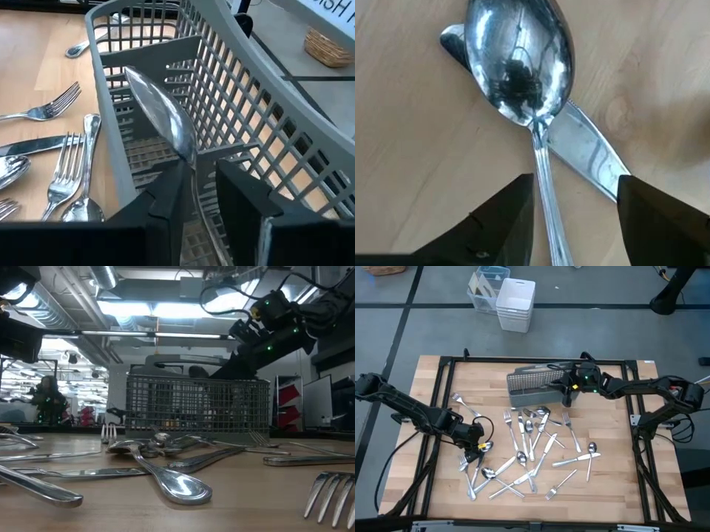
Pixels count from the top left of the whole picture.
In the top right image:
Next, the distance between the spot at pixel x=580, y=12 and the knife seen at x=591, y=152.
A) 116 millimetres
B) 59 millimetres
B)
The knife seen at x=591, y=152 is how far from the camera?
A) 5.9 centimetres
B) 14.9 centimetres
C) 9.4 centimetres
B)
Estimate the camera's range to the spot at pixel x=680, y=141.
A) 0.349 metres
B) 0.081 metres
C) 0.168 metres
C)
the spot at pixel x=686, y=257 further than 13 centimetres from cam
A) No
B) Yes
A)
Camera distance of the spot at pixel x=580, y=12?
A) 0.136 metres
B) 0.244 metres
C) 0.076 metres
A)
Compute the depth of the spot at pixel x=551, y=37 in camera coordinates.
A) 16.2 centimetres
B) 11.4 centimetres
B)
